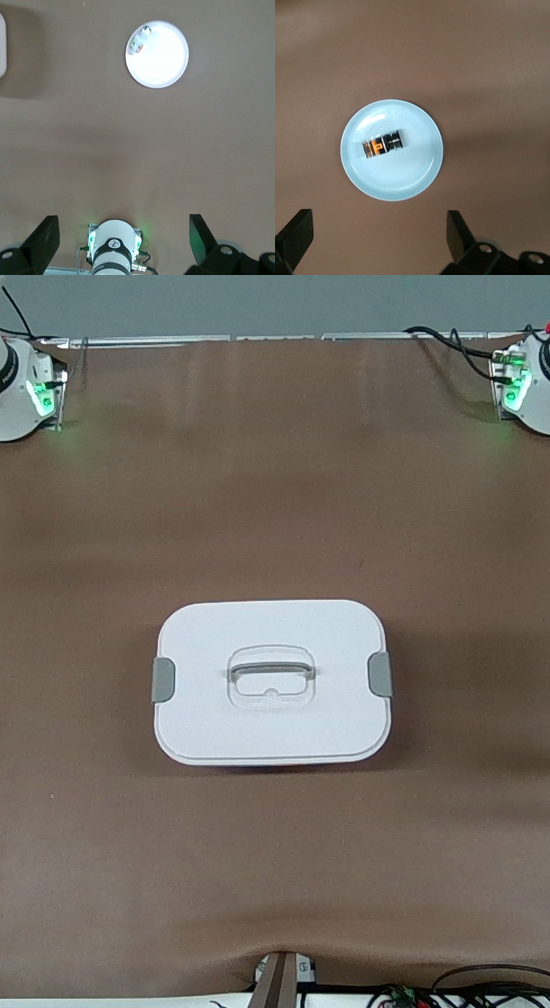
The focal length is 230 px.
Operator: Lateral offset, tool tip to the blue plate near (410, 181)? In cm, please. Count right as positive.
Robot: +4.0
Operator: 20 cm forward along the gripper axis — would that still leave it short of the blue plate near (410, 181)?
Robot: Yes
